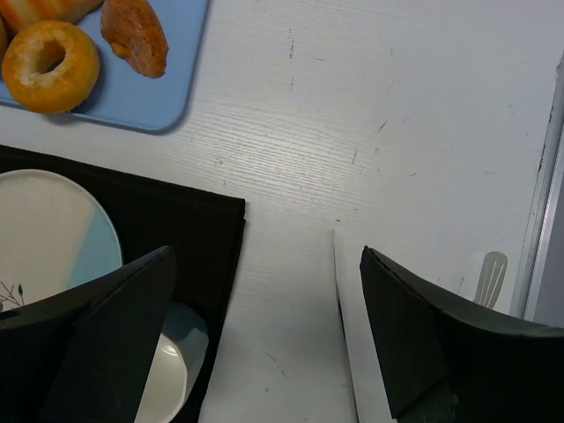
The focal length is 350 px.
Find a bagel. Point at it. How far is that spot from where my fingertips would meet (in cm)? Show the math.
Where the fingertips would meet: pixel (267, 255), depth ≈ 14.9 cm
Bagel: pixel (44, 90), depth ≈ 34.1 cm
Ahead = object depth - fingertip depth = 34.1 - 14.9 = 19.2 cm
Right of the fingertips ≈ -23.2 cm
Down from the fingertips ≈ -14.3 cm
Total distance = √(ahead² + right² + down²) = √(19.2² + (-23.2)² + (-14.3)²) = 33.3 cm
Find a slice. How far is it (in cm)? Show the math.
Position in the image: (132, 28)
Edge pixels: (105, 39), (165, 39)
Apparent size = 165 - 105 = 60 px
Actual size ≈ 6.5 cm
Distance from the camera = focal length · actual size / apparent size = 350 · 6.5 / 60 = 37.9 cm
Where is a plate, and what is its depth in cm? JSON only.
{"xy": [59, 242], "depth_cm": 37.0}
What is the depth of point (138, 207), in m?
0.366
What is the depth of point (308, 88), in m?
0.369
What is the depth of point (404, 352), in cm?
9.7
